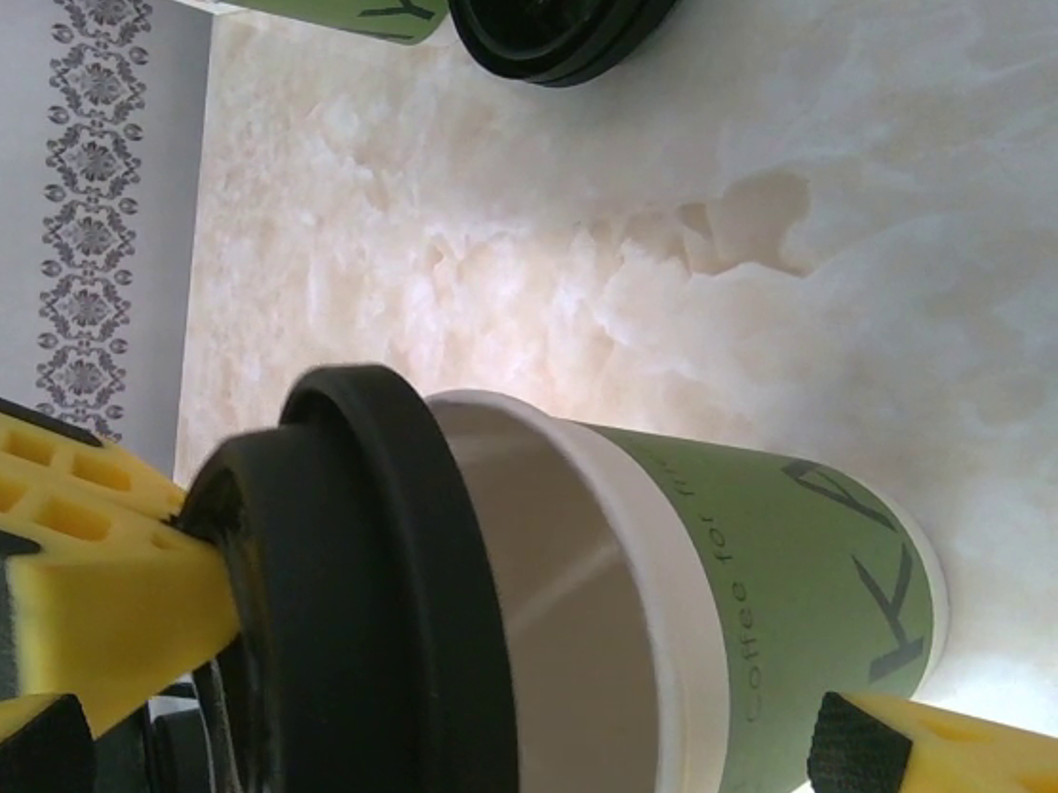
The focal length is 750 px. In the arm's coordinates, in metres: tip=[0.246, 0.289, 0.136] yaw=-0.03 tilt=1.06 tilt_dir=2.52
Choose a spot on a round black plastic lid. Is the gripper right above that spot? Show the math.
Round black plastic lid: pixel (358, 706)
Where the gripper would land: (454, 731)
Gap right in the picture ≈ 0.011 m (as if seen from straight overhead; perspective puts the point's pixel left of the landing spot)
Gap up in the picture ≈ 0.008 m
Picture right, in the arm's axes = (cos(yaw), sin(yaw)) = (cos(-0.03), sin(-0.03)) = (1.000, -0.030)
Picture up, in the arm's axes = (-sin(yaw), cos(yaw)) = (0.030, 1.000)
Move = gap right × picture right + gap up × picture up = 0.011 × (1.000, -0.030) + 0.008 × (0.030, 1.000) = (0.011, 0.008) m
Goal = tip + move = (0.246, 0.289) + (0.011, 0.008) = (0.257, 0.297) m
Distance to move = √(0.011² + 0.008²) = 0.014 m
Lined up (within 0.02 m)? 0.014 < 0.02, so yes
